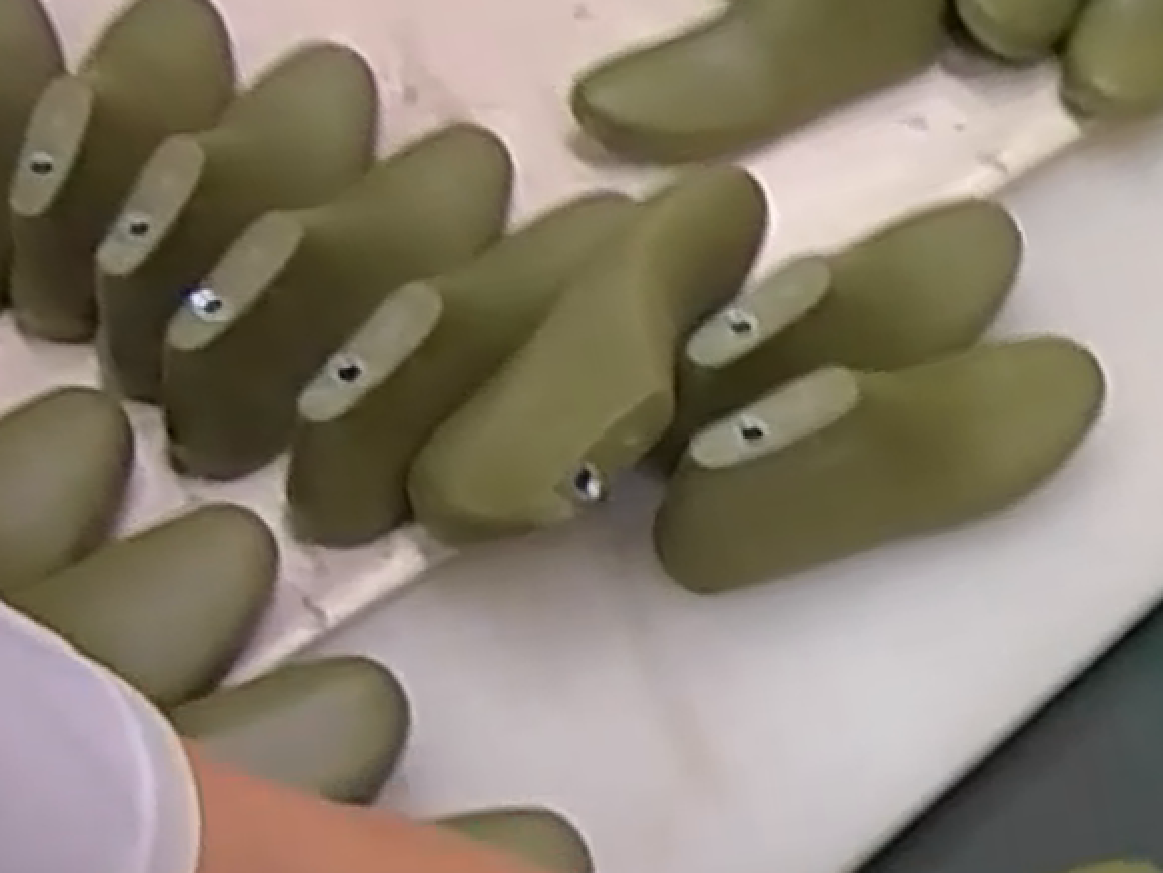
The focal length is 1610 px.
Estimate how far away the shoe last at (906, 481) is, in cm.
79.0
